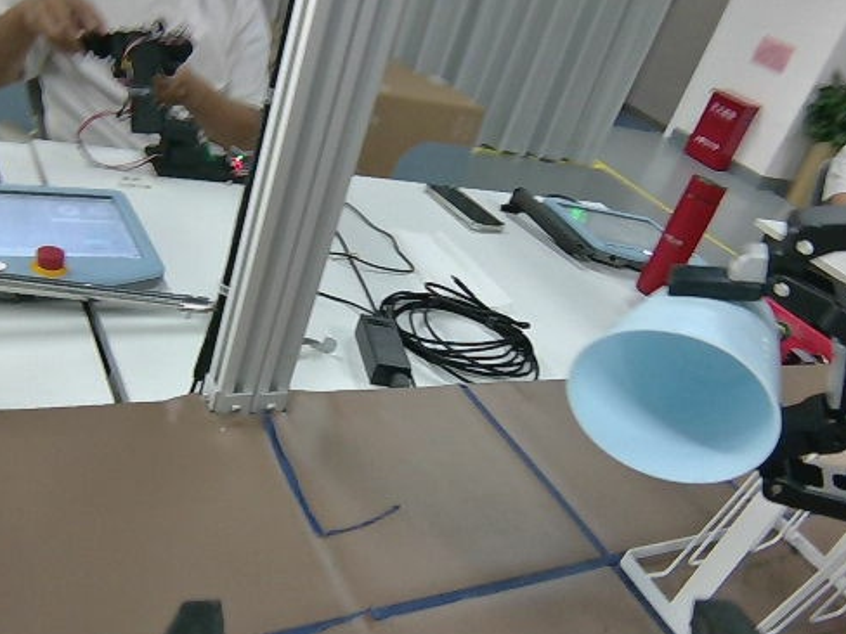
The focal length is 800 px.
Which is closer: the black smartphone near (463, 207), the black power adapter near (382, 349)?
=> The black power adapter.
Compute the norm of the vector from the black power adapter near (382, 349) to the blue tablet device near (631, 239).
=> About 80.3 cm.
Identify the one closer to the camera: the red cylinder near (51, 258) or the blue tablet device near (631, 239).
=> The red cylinder.
